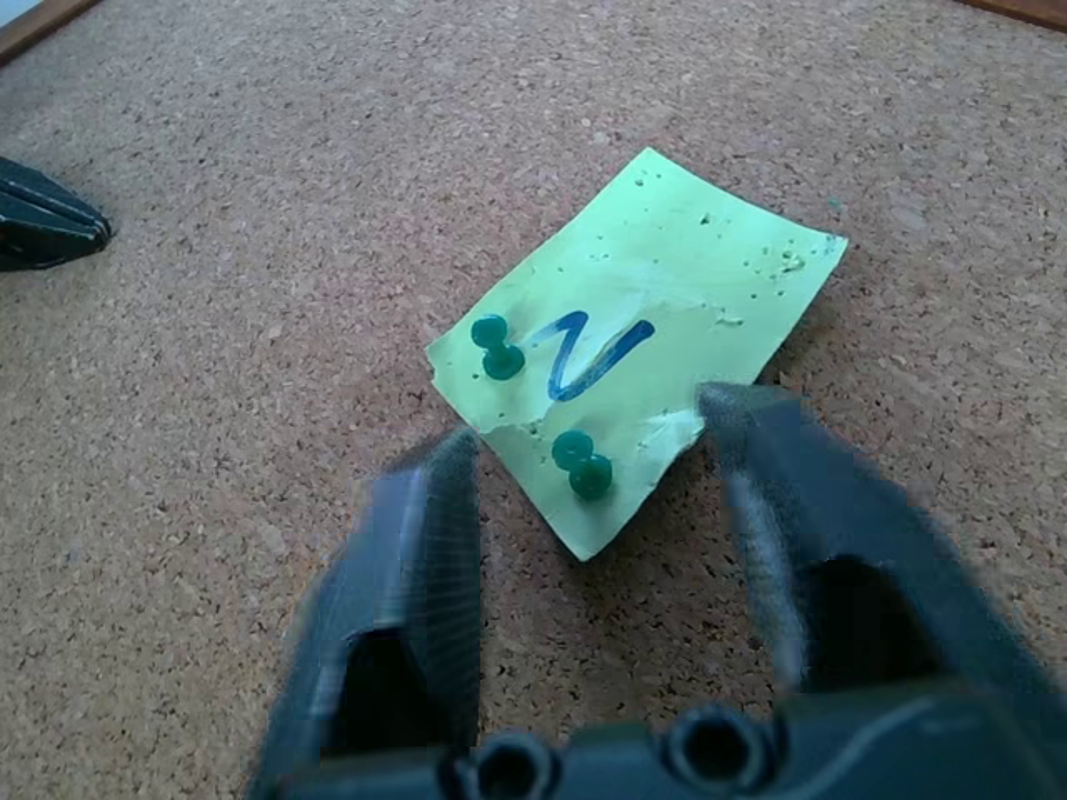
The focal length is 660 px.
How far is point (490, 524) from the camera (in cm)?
12.2
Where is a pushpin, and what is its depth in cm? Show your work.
Pixel: (502, 362)
Edges: (481, 317), (511, 377)
Apparent span = √((511 - 481)² + (377 - 317)²) = 67 px
Actual span ≈ 1.3 cm
Depth = focal length · actual span / apparent span = 660 · 1.3 / 67 = 12.8 cm
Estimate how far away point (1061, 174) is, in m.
0.129
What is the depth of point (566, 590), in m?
0.114
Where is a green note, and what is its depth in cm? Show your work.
Pixel: (679, 284)
Edges: (504, 459), (756, 206)
Apparent span = √((756 - 504)² + (459 - 206)²) = 357 px
Actual span ≈ 7.5 cm
Depth = focal length · actual span / apparent span = 660 · 7.5 / 357 = 13.9 cm
